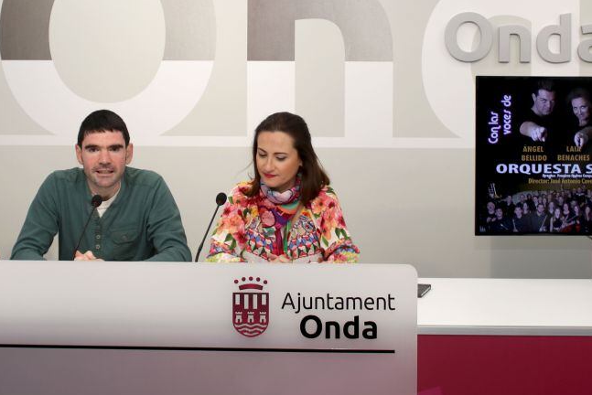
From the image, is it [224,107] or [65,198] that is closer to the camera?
[65,198]

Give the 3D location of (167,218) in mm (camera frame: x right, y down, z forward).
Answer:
(-471, 78, 2436)

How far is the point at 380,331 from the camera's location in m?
0.58

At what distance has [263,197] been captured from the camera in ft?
7.70

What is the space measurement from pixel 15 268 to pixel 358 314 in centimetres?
30

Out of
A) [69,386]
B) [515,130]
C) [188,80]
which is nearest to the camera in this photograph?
[69,386]

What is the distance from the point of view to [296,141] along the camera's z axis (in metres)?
2.34

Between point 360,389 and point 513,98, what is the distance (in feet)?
6.22

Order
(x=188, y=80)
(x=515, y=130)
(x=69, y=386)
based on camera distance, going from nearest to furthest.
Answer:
1. (x=69, y=386)
2. (x=515, y=130)
3. (x=188, y=80)

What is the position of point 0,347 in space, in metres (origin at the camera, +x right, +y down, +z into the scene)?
(-0.25, 0.13, 0.56)

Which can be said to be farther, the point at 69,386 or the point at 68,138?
the point at 68,138

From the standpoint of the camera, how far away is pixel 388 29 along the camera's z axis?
3172mm

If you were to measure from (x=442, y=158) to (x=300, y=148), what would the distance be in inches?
45.2

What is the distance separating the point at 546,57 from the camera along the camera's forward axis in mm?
3159

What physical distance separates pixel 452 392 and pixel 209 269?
1.17m

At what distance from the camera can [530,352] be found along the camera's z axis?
1621 millimetres

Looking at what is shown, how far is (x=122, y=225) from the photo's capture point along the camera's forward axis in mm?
2436

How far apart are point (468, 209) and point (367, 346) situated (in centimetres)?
284

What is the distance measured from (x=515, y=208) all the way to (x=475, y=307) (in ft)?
1.91

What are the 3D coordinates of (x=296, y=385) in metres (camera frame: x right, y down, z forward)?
(0.00, 0.16, 0.58)

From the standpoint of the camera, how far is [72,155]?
10.6ft

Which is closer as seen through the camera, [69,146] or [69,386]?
[69,386]

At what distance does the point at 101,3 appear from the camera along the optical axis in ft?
10.3
